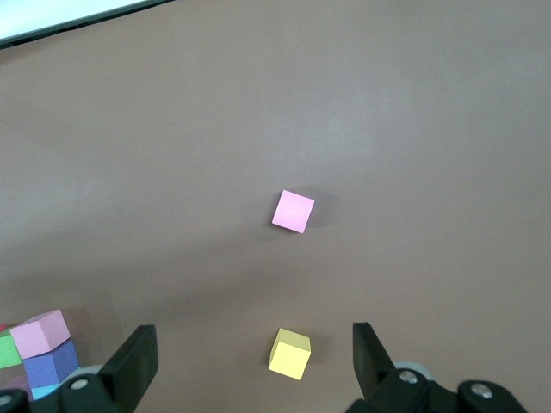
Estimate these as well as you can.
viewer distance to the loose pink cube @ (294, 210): 0.592 m.
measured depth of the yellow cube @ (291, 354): 0.615 m.
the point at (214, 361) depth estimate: 0.683 m.
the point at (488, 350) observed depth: 0.665 m.
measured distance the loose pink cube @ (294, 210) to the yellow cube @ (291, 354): 0.269 m.
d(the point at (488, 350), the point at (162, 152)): 0.761 m.
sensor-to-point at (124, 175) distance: 0.654 m.
